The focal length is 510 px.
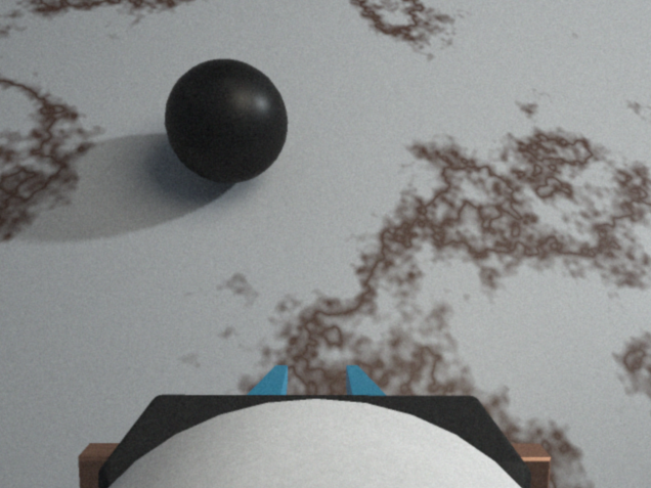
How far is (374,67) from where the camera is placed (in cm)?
31.0

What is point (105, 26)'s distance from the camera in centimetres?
30.4

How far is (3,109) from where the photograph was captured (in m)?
0.27

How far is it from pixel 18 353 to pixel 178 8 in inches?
8.79

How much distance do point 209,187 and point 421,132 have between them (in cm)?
12.2

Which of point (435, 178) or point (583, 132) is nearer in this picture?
point (435, 178)

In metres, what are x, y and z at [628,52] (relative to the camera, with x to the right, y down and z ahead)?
(0.203, -0.128, 0.341)

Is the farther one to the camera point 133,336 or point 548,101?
point 548,101

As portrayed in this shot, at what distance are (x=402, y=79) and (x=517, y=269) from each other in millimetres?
134

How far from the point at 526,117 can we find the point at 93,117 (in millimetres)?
244

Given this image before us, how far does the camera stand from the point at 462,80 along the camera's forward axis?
0.31 meters

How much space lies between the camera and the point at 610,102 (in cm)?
31.6

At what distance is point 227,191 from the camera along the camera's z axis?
0.26m

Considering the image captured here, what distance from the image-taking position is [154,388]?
0.21 meters

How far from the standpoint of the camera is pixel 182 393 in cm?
20.6

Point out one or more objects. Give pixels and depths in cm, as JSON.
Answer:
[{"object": "ball", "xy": [225, 121], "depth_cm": 21.3}]

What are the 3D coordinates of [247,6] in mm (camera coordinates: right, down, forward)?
(-50, -151, 325)

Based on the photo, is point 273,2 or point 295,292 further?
point 273,2
